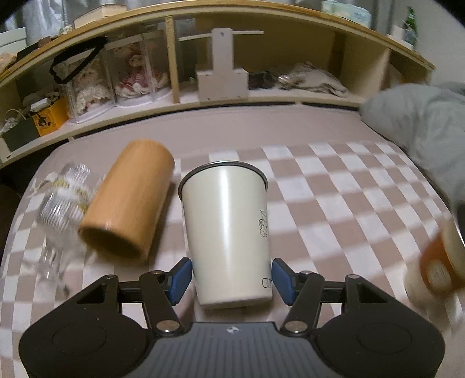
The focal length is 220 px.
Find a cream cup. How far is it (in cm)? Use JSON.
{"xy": [229, 229], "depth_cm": 14.0}
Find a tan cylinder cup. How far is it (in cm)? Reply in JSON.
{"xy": [129, 200], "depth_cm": 17.2}
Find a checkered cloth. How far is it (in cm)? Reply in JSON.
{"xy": [334, 186], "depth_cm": 26.8}
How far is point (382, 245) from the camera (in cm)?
21.0
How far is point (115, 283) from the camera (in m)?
0.08
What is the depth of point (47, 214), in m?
0.16
